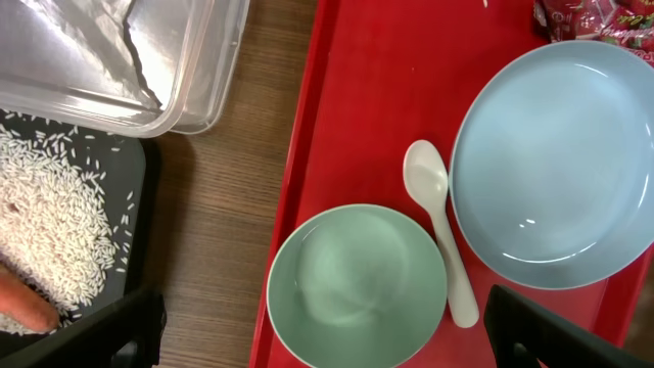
(1) How far do you have to raise or lower the gripper, in its own frame, to point straight at the carrot? A rough figure will do.
Solution: Just 11 cm down.
(2) How much reach is still needed along the approach axis to get level with the carrot? A rough figure will do.
Solution: Around 10 cm to go.
(3) Looking at this frame, should the TCP go left to align with the carrot?
Solution: yes
